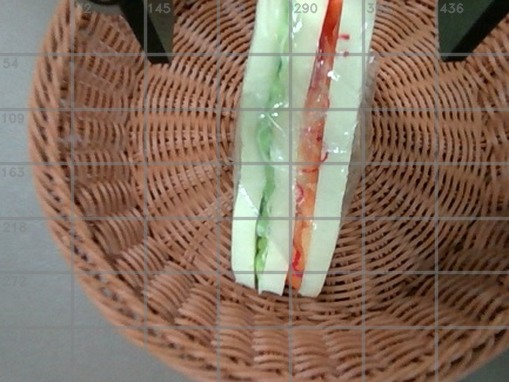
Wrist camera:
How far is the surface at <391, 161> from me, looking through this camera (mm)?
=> The distance from the camera to the surface at <391, 161> is 281 mm.
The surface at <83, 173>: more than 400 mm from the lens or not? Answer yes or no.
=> No
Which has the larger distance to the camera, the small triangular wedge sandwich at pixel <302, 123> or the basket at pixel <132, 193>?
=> Between the small triangular wedge sandwich at pixel <302, 123> and the basket at pixel <132, 193>, the more distant from the lens is the basket.
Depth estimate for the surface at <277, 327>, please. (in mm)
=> The distance between the lens and the surface at <277, 327> is 245 mm.
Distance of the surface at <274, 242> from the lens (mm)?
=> The depth of the surface at <274, 242> is 221 mm.
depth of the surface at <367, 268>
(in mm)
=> From the lens, the surface at <367, 268> is about 267 mm away.
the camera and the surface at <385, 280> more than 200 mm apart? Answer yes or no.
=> Yes
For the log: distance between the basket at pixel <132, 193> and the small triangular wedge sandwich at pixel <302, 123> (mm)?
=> The distance of the basket at pixel <132, 193> from the small triangular wedge sandwich at pixel <302, 123> is about 117 mm.
